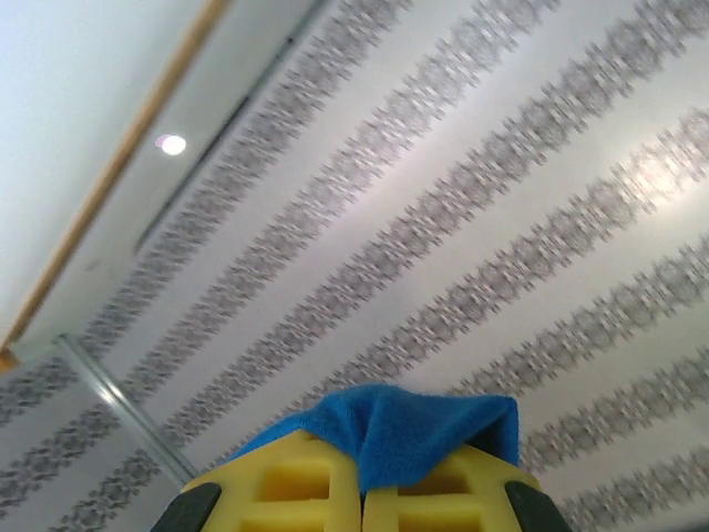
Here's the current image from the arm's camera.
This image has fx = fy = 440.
How far does the camera sit from the spot at pixel (475, 92) (cm)? Roughly is fine. Number only. 57
distance camera the spot at pixel (553, 21)
[cm] Roughly is fine. Number only. 52
How far from the camera would you say the spot at pixel (53, 119) is (cm)? Roughly is fine. Number only. 185
What's the difference between how far the spot at pixel (514, 309) is and how far the spot at pixel (476, 460) is from the camera (cm)? Roughly is fine. Number only. 58
What depth does the camera see the spot at pixel (163, 451) at (cm)? Roughly is fine. Number only. 96
